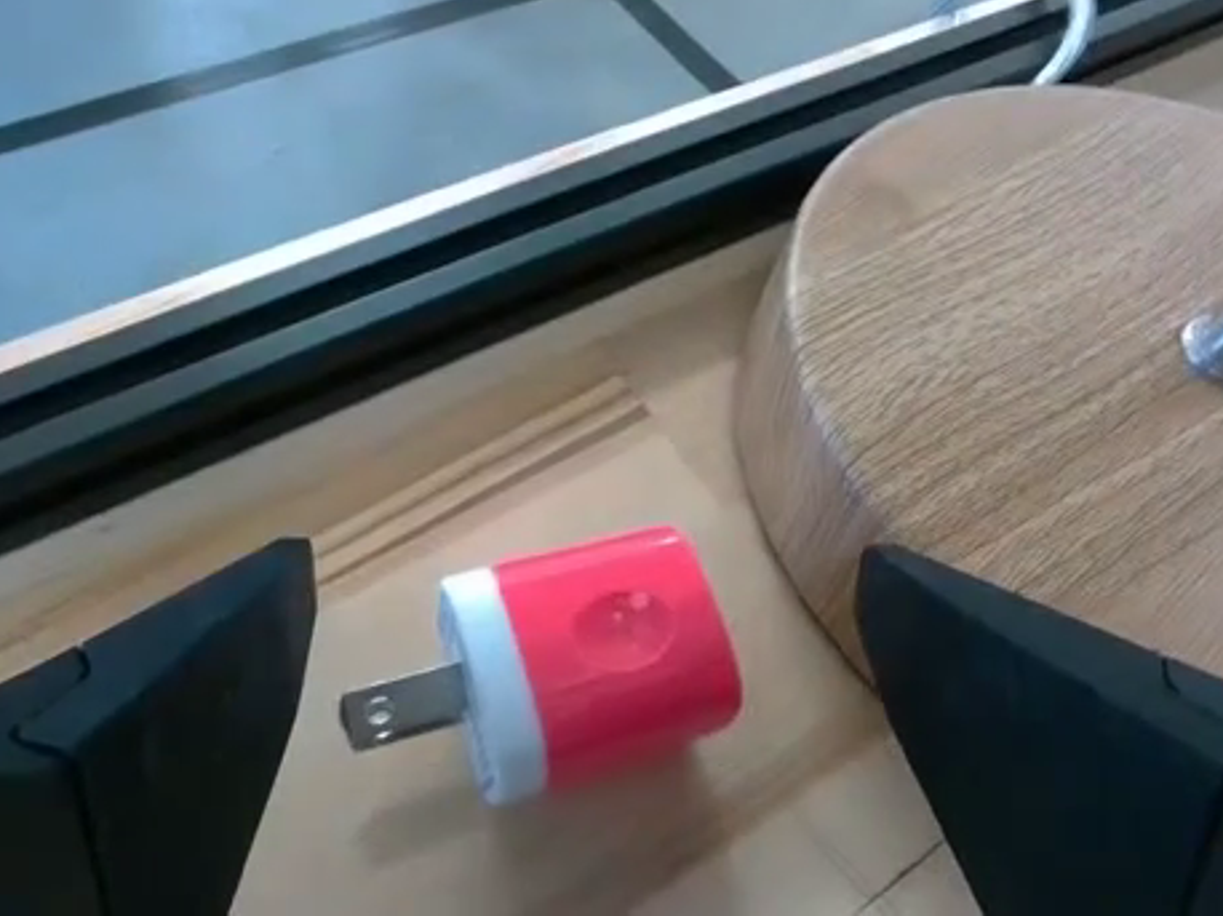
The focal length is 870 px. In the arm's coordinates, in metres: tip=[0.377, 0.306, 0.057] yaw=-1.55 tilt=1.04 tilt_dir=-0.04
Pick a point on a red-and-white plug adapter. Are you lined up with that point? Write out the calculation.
Red-and-white plug adapter: at (586, 679)
Going straight down, the gripper lands at: (584, 597)
Offset right in the picture ≈ 0.000 m
Offset up in the picture ≈ -0.010 m
Picture right, in the arm's axes = (cos(yaw), sin(yaw)) = (cos(-1.55), sin(-1.55)) = (0.021, -1.000)
Picture up, in the arm's axes = (-sin(yaw), cos(yaw)) = (1.000, 0.021)
Move = offset right × picture right + offset up × picture up = 0.000 × (0.021, -1.000) + (-0.010) × (1.000, 0.021) = (-0.010, 0.000) m
New position = tip + move = (0.377, 0.306) + (-0.010, 0.000) = (0.367, 0.306) m
Length of the move = √((-0.010)² + 0.000²) = 0.010 m
Lined up (within 0.02 m)? 0.010 < 0.02, so yes
